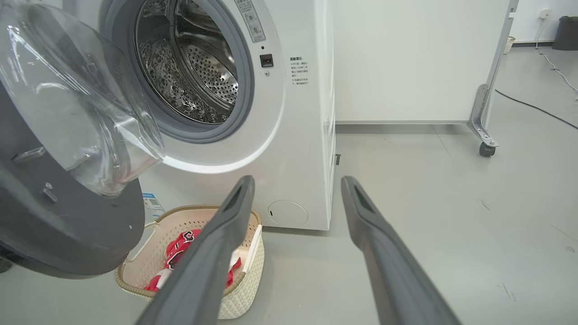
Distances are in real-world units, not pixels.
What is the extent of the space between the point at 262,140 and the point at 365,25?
629 millimetres

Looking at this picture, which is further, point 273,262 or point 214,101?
point 214,101

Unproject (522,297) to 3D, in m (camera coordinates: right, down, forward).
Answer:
(0.472, 0.274, 0.415)

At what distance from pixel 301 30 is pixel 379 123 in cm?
78.3

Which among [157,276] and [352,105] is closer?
[157,276]

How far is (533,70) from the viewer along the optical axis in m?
1.506

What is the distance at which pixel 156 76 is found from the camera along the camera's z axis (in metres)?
0.650

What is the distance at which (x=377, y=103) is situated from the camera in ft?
3.106

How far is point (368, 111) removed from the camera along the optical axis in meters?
0.977

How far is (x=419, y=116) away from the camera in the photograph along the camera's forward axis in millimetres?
934

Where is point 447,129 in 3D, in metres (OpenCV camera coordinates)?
(0.726, -0.142, 0.997)

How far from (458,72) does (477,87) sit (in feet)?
0.315

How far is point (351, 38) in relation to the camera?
0.817m

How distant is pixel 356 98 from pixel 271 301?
816mm

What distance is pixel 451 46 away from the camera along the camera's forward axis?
0.752 m

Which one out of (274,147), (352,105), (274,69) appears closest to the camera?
(274,69)

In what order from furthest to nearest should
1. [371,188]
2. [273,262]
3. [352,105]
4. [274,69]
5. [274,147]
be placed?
[352,105], [371,188], [273,262], [274,147], [274,69]

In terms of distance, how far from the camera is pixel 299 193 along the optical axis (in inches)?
20.50

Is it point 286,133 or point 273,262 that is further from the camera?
point 273,262

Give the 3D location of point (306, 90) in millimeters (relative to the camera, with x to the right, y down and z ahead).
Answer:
(32, -119, 375)

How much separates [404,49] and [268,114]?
66.4cm

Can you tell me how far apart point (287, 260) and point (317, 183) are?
0.221 m

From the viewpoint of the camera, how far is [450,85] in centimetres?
83.2
